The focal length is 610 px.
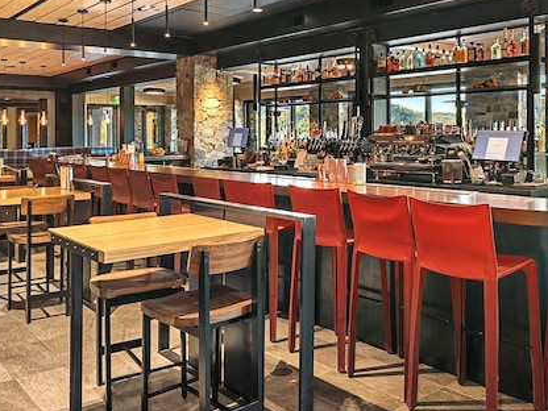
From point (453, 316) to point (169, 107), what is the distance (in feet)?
56.9

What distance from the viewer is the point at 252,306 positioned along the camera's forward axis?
2598 mm

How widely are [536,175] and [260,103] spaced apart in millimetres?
5331

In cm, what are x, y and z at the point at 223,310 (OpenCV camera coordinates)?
(-20, 42, 248)

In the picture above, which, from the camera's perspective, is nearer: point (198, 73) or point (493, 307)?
point (493, 307)

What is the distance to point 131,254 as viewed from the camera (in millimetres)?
2339

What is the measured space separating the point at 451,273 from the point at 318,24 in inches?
233

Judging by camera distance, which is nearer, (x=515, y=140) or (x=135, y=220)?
(x=135, y=220)

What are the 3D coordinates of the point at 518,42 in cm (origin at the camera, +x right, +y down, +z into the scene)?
(267, -178, 652)

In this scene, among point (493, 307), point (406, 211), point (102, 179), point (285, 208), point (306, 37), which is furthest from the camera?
point (306, 37)

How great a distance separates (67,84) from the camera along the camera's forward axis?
1783cm

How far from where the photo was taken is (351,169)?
14.4 feet

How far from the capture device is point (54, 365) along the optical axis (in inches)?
142

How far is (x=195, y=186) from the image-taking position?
5.00 metres

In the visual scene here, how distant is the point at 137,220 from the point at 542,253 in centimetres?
200

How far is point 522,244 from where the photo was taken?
297cm

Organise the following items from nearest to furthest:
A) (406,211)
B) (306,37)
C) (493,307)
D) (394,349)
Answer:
(493,307)
(406,211)
(394,349)
(306,37)

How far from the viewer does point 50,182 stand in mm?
6719

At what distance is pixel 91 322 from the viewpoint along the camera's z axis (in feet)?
14.6

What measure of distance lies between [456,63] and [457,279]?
463 cm

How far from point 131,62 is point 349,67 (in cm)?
642

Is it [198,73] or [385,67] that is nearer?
[385,67]

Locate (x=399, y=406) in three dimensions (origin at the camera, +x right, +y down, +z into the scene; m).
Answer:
(0.61, 0.98, 2.92)
